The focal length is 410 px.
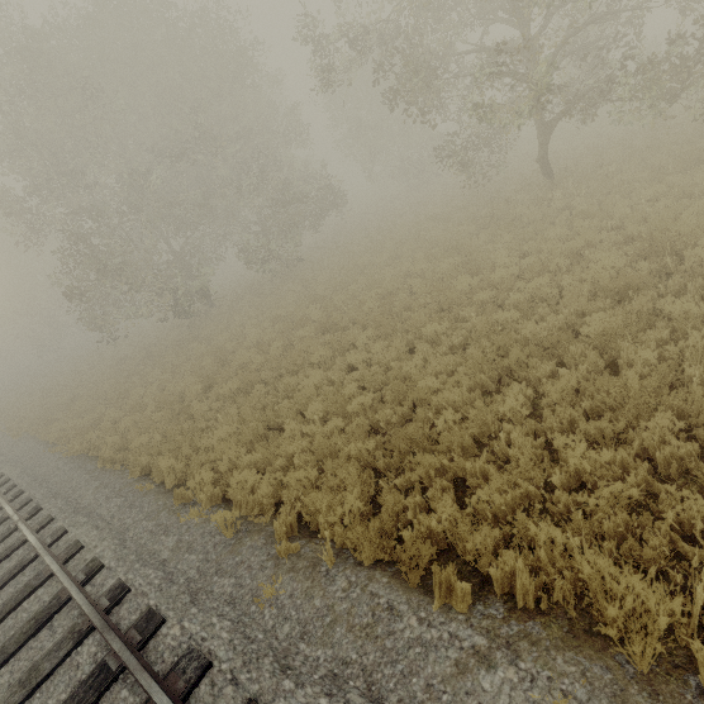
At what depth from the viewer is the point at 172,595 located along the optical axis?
5.70 meters

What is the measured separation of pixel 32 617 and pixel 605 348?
1020cm

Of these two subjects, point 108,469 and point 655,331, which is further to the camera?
point 108,469

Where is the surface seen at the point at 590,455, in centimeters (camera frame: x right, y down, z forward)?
(286, 123, 483)

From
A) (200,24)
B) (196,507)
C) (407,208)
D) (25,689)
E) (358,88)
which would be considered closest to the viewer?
(25,689)

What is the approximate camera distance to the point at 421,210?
2444cm

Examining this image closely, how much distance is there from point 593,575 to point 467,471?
2.16m

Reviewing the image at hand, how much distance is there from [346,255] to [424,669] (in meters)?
21.9

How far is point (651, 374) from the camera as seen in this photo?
560cm

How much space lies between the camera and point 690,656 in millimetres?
3217

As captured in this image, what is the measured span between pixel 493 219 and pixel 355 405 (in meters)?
10.9

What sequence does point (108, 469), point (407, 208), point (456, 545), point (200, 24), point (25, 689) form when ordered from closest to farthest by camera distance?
point (456, 545) < point (25, 689) < point (108, 469) < point (200, 24) < point (407, 208)

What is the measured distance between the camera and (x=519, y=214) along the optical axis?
47.4 ft

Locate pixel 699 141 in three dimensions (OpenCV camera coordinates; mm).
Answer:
(11544, -7006, 13157)

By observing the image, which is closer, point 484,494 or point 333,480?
point 484,494

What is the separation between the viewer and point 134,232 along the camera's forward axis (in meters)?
28.1

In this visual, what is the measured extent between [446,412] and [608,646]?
11.8ft

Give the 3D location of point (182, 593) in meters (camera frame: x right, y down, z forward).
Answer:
(-2.32, 3.32, 5.67)

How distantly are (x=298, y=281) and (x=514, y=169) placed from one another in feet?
42.9

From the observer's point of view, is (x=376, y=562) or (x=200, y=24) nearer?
(x=376, y=562)

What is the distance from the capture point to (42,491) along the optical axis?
11478 mm

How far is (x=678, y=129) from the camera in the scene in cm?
1549

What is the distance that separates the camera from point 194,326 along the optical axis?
77.5 feet
